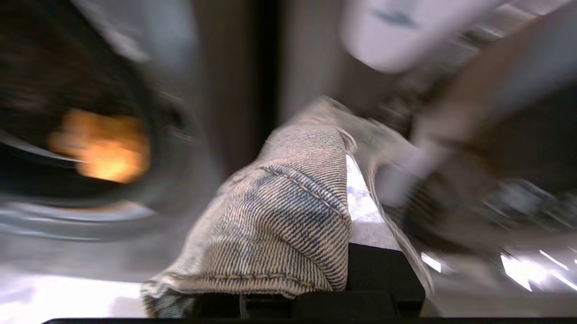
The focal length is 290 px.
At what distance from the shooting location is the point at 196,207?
0.480 m

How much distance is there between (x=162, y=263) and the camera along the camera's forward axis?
0.609 metres

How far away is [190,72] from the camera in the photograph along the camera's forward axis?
0.312 m

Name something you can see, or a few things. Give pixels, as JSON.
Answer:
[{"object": "denim", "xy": [279, 216]}]

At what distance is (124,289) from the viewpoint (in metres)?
0.755

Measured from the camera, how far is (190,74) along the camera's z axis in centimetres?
31.3
